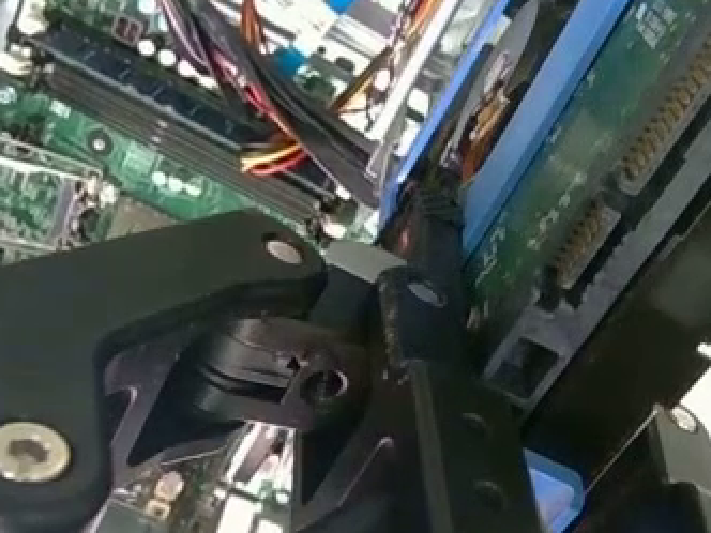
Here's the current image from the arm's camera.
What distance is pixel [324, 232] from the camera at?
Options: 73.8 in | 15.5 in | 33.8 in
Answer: 15.5 in
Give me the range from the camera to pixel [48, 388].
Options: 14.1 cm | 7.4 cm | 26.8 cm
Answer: 7.4 cm
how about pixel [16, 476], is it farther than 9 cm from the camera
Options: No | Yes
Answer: No
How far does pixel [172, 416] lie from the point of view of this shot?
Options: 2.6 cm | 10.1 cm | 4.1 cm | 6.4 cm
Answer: 10.1 cm
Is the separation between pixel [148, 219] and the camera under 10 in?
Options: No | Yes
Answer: No
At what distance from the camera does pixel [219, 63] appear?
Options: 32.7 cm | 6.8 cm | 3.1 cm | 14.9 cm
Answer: 32.7 cm
